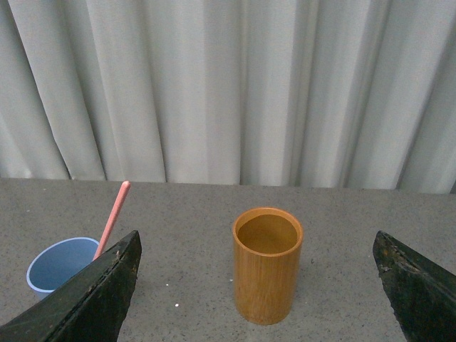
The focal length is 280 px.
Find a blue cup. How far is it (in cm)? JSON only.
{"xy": [67, 256], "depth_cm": 35.4}
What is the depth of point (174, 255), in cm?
46.5
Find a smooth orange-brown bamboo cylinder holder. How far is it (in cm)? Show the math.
Position in the image: (268, 235)
Edges: (267, 207), (267, 323)
Span in pixels = 323 - 207 = 116 px
Physical span ≈ 14.8 cm
Depth = focal length × physical span / span in pixels = 280 × 14.8 / 116 = 35.7 cm
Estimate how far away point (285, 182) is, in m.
0.65
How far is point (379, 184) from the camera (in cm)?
64.4
